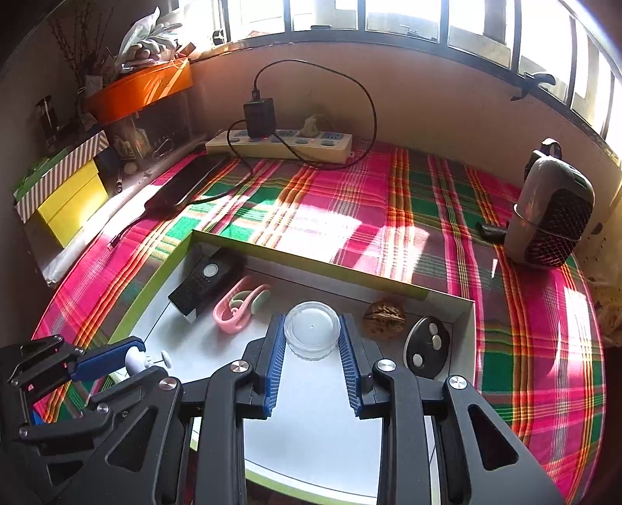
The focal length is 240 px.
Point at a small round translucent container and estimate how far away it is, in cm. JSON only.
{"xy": [311, 325], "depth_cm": 11.1}
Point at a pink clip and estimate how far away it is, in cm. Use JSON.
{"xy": [232, 321], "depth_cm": 15.8}
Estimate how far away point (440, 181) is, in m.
0.311
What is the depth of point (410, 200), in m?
0.277
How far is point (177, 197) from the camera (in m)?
0.277
